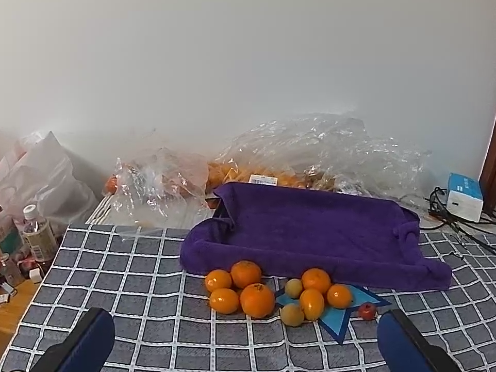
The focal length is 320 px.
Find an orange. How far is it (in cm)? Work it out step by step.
Pixel: (255, 298)
Edges: (240, 301), (275, 301)
Apparent size = 275 - 240 = 35 px
Real size: about 4.2 cm
Distance = focal length * real size / apparent size = 320 * 4.2 / 35 = 38.4 cm
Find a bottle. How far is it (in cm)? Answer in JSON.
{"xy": [38, 233], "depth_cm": 51.2}
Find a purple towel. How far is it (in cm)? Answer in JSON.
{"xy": [364, 240], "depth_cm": 51.1}
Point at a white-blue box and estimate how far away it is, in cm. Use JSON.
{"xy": [464, 200], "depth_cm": 58.5}
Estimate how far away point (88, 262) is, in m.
0.431
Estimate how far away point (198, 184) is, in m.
0.555
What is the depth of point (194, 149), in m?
0.703
